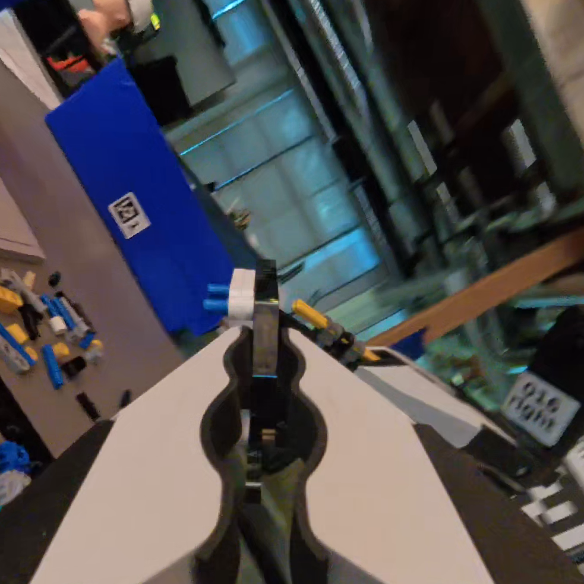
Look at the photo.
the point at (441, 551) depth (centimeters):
7
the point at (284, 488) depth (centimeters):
45
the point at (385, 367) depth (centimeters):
20
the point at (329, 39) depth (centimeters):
540
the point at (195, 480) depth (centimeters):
8
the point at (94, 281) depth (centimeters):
39
